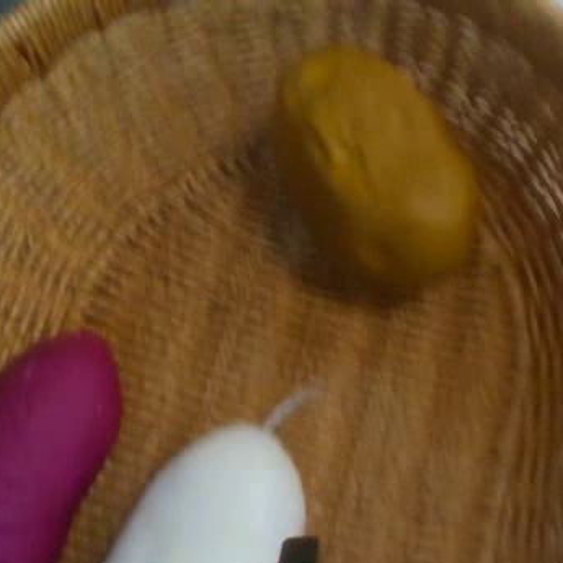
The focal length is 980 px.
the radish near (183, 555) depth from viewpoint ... 0.29 meters
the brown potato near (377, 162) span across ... 0.06 meters
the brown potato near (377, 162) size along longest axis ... 0.09 meters
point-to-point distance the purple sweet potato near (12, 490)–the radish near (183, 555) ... 0.06 meters
